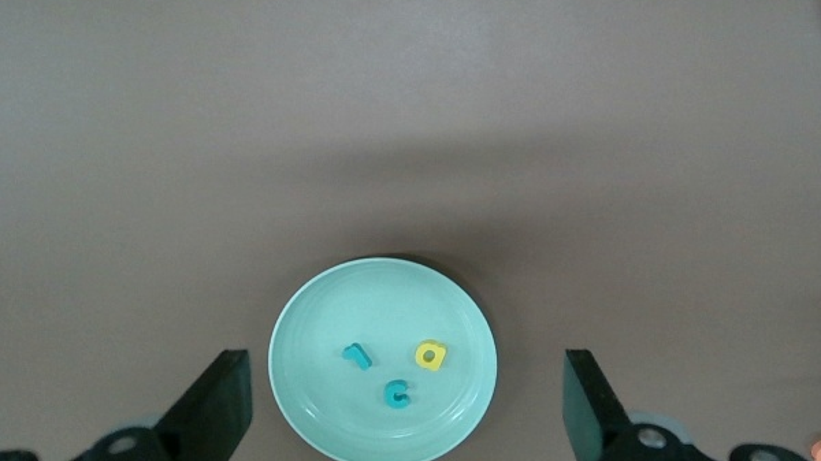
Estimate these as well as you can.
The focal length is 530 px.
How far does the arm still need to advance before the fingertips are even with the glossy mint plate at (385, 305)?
around 29.9 cm
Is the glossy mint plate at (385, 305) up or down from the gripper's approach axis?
down
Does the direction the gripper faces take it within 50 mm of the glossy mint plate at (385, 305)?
nope
